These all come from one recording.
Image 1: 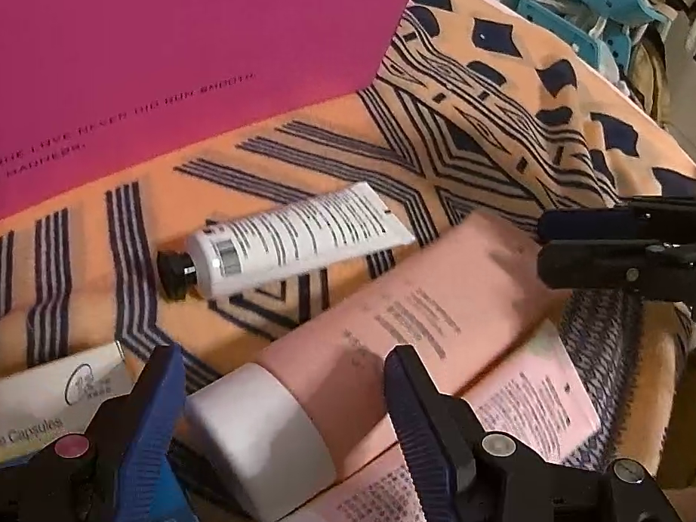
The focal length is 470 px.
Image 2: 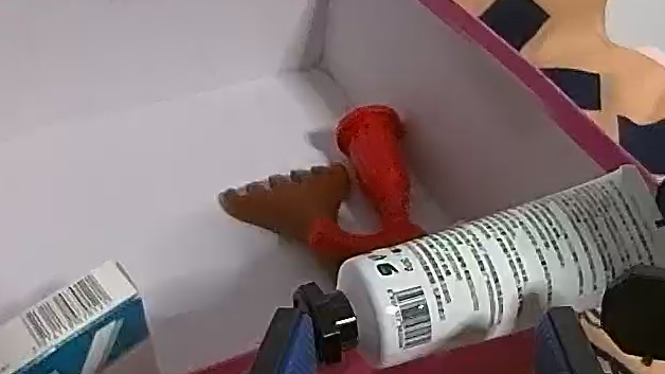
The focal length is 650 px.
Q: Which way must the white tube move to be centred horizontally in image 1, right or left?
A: right
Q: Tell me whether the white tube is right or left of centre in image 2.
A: right
